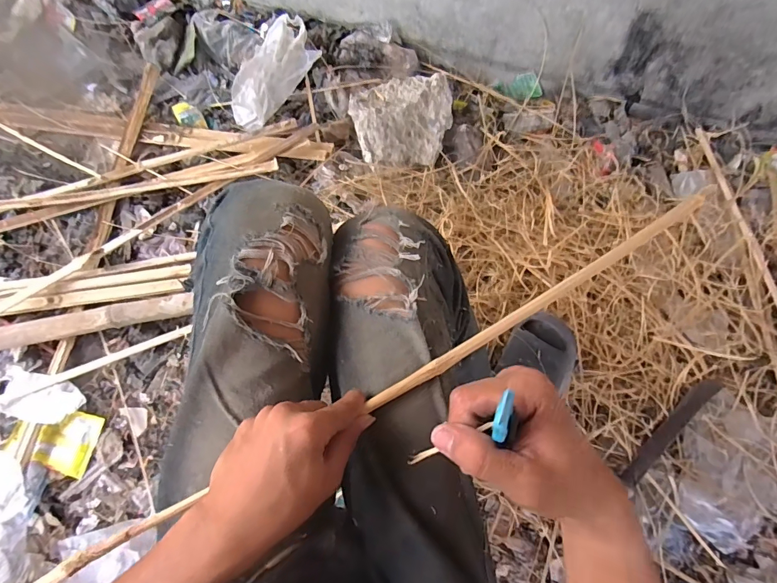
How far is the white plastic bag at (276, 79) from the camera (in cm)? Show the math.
Edges: (303, 23), (233, 117)
Physical span: about 25.9 cm
Span in the image = sqrt((303 - 233)^2 + (117 - 23)^2) = 117 px
Focal length: about 410 px
Distance = focal length * physical span / span in the image = 410 * 25.9 / 117 = 90.8 cm
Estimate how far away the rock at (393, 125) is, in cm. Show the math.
Edges: (348, 114), (452, 114)
Physical span: about 22.5 cm
Span in the image = 452 - 348 = 104 px
Distance = focal length * physical span / span in the image = 410 * 22.5 / 104 = 88.7 cm
